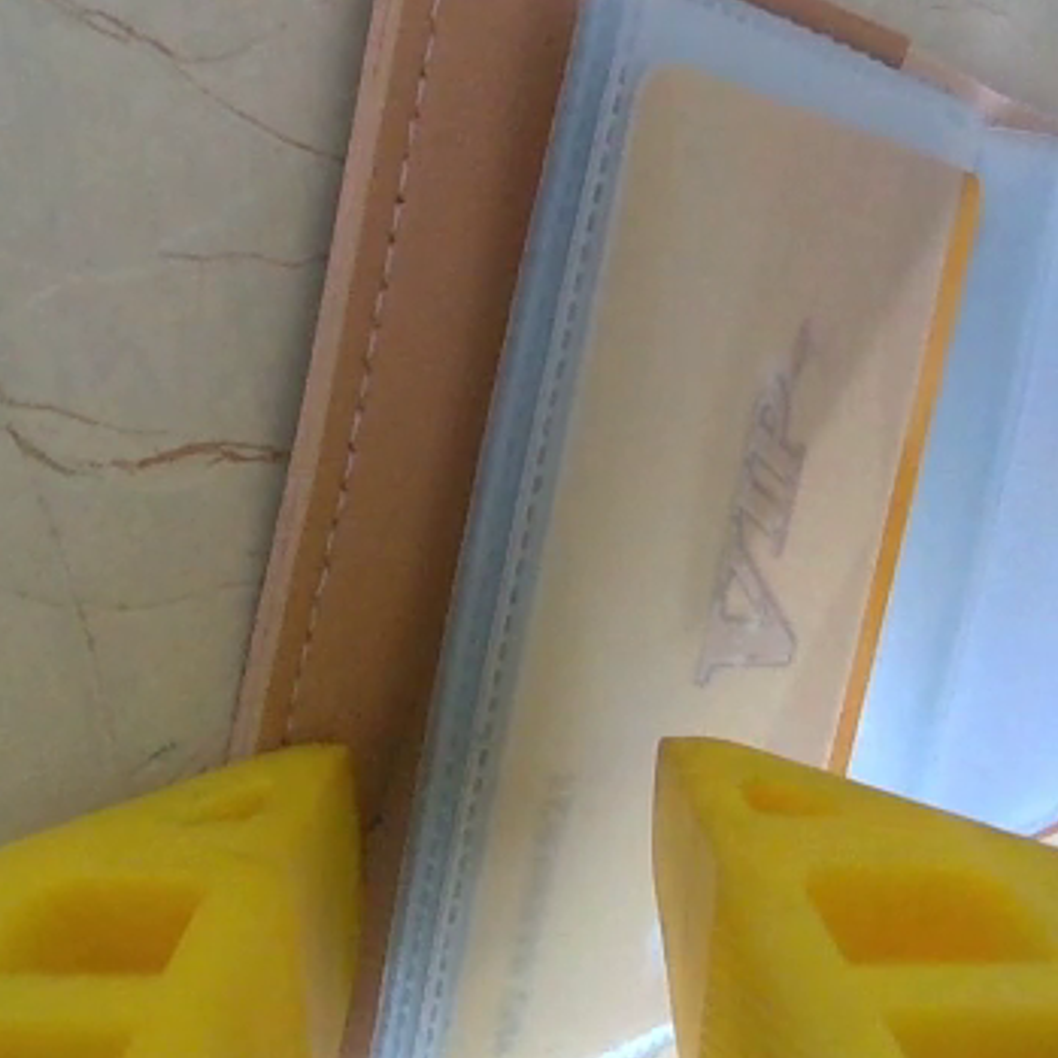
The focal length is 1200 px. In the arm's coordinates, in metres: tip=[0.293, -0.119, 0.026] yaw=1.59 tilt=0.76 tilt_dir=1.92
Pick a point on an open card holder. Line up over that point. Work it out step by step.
Open card holder: at (447, 228)
Spot straight below the gripper: (499, 803)
Error right in the picture ≈ -0.001 m
Error up in the picture ≈ 0.045 m
Picture right, in the arm's axes = (cos(yaw), sin(yaw)) = (cos(1.59), sin(1.59)) = (-0.019, 1.000)
Picture up, in the arm's axes = (-sin(yaw), cos(yaw)) = (-1.000, -0.019)
Move = error right × picture right + error up × picture up = -0.001 × (-0.019, 1.000) + 0.045 × (-1.000, -0.019) = (-0.045, -0.002) m
Target = tip + move = (0.293, -0.119) + (-0.045, -0.002) = (0.248, -0.121) m
Distance to move = √((-0.045)² + (-0.002)²) = 0.045 m
Lined up to begin with (within 0.02 m)? 0.045 ≥ 0.02, so no
